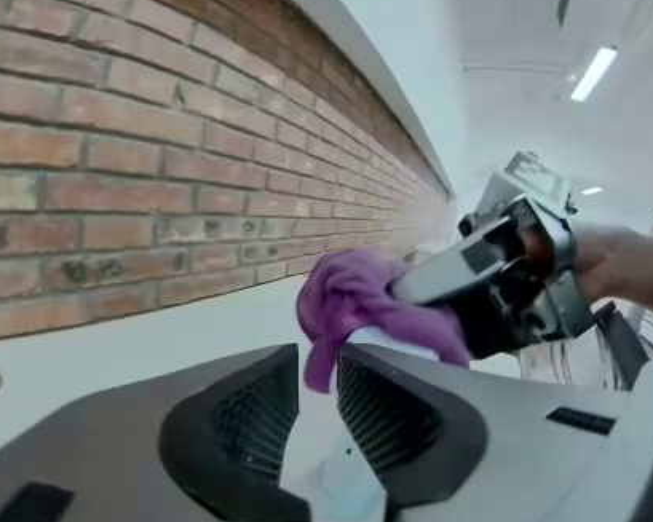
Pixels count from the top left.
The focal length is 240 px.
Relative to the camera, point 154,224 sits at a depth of 34.7 cm.
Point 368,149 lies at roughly 90.8 cm from the camera.
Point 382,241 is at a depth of 135.2 cm.
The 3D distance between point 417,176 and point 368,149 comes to 92.4 cm.
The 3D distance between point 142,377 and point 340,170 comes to 75.8 cm.
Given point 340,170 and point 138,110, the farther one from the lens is point 340,170.
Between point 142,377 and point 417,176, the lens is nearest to point 142,377.
